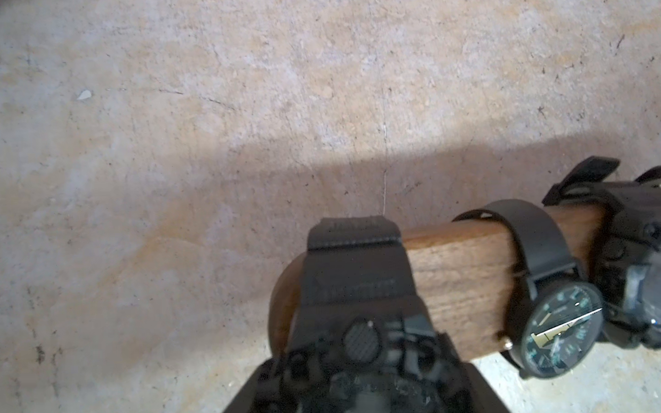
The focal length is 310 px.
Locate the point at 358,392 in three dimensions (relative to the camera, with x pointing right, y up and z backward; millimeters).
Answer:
(6, -38, -68)

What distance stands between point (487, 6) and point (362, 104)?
142mm

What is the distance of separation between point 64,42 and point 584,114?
1.224ft

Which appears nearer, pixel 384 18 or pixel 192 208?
pixel 192 208

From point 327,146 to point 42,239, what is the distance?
0.543 ft

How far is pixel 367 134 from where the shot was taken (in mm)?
215

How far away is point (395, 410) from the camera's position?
69 mm

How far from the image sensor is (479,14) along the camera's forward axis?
0.242 m

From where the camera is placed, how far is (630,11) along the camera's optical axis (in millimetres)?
258

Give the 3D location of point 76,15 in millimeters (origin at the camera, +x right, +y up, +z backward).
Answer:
(-158, 112, -213)

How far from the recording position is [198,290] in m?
0.189

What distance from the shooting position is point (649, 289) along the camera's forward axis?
0.107m

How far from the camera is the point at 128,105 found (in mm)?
205

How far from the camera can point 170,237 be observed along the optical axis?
0.635ft

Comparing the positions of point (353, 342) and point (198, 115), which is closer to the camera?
point (353, 342)

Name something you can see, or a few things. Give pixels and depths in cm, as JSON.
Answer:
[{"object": "watch", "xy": [363, 361], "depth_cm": 6.7}]

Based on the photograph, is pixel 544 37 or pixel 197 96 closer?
pixel 197 96

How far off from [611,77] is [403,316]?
0.312 m
